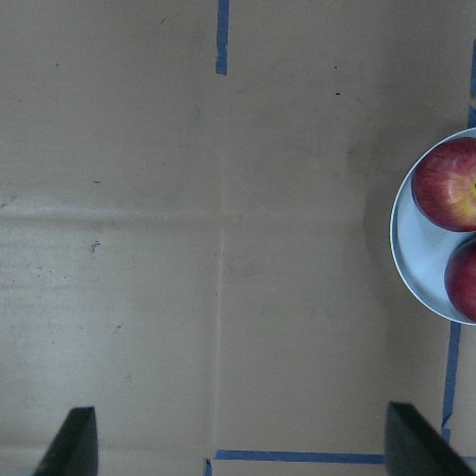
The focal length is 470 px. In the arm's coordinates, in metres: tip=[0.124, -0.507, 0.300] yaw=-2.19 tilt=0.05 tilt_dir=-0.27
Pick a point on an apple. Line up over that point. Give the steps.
Apple: at (465, 183)
Going straight down, the gripper lands at: (222, 290)
Error right in the image ≈ 0.194 m
Error up in the image ≈ 0.094 m
Image right, in the arm's axes = (cos(yaw), sin(yaw)) = (cos(-2.19), sin(-2.19)) = (-0.580, -0.814)
Image up, in the arm's axes = (-sin(yaw), cos(yaw)) = (0.814, -0.580)
Move = error right × image right + error up × image up = 0.194 × (-0.580, -0.814) + 0.094 × (0.814, -0.580) = (-0.036, -0.212) m
New position = tip + move = (0.124, -0.507) + (-0.036, -0.212) = (0.088, -0.719) m
Distance to move = √((-0.036)² + (-0.212)²) = 0.215 m
Lined up already (within 0.02 m)? 0.215 ≥ 0.02, so no
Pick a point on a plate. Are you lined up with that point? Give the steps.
Plate: at (422, 245)
Going straight down, the gripper lands at: (222, 290)
Error right in the image ≈ 0.189 m
Error up in the image ≈ 0.040 m
Image right, in the arm's axes = (cos(yaw), sin(yaw)) = (cos(-2.19), sin(-2.19)) = (-0.580, -0.814)
Image up, in the arm's axes = (-sin(yaw), cos(yaw)) = (0.814, -0.580)
Move = error right × image right + error up × image up = 0.189 × (-0.580, -0.814) + 0.040 × (0.814, -0.580) = (-0.077, -0.177) m
New position = tip + move = (0.124, -0.507) + (-0.077, -0.177) = (0.047, -0.684) m
Distance to move = √((-0.077)² + (-0.177)²) = 0.193 m
Lined up (within 0.02 m)? 0.193 ≥ 0.02, so no
